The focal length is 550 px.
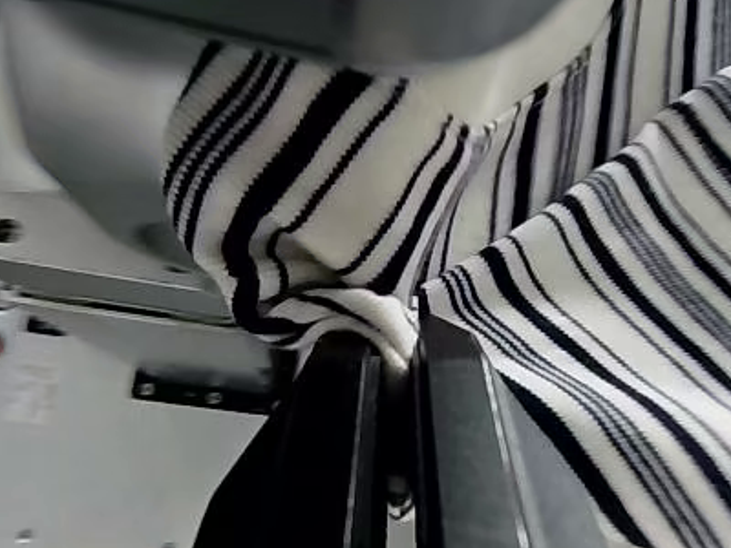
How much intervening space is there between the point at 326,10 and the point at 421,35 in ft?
0.04

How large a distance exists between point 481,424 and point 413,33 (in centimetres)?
4.6

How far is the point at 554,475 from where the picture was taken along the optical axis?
0.06 metres

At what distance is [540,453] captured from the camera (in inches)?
2.48

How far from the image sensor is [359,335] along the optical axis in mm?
86

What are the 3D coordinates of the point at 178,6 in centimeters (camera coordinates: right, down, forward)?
(-1.8, -2.6, 5.8)

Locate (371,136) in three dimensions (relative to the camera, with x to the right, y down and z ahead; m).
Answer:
(0.001, -0.022, 0.091)

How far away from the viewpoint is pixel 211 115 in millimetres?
93

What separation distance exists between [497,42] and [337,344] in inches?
1.89

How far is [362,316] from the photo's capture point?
88 millimetres

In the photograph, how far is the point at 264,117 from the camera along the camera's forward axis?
0.09 m

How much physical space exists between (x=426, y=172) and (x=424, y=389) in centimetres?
4.0

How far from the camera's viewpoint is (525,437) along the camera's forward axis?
2.55 inches

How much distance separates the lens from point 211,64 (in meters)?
0.09

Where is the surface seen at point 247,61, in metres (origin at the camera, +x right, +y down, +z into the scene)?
(-0.018, -0.033, 0.088)

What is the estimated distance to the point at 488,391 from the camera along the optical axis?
71 mm

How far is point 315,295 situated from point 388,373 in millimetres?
19
